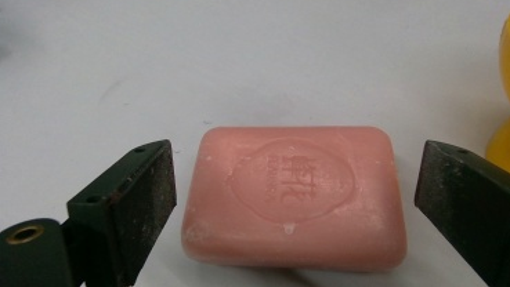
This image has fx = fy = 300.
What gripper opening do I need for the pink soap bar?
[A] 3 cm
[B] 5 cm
B
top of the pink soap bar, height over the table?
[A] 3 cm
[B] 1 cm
A
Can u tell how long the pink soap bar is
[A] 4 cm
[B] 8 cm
B
